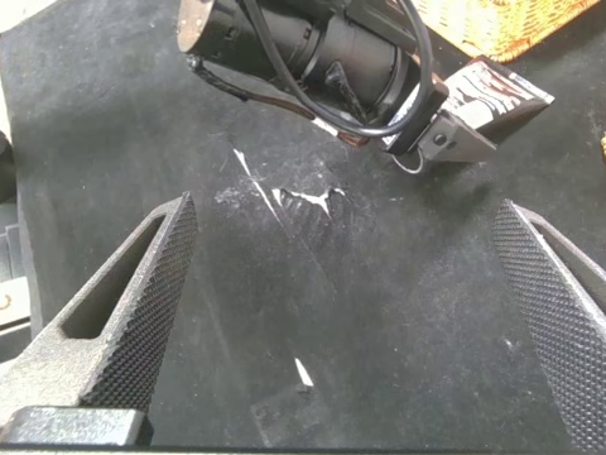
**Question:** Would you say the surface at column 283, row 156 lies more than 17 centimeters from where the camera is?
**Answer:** Yep

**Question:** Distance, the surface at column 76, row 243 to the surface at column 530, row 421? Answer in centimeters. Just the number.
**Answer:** 40.0

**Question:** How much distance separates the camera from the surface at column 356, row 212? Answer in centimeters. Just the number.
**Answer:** 33.0

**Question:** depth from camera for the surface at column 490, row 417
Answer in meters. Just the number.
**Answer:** 0.240

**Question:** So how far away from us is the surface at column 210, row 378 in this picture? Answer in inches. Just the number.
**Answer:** 11.8

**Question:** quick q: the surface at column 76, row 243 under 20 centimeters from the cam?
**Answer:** Nope

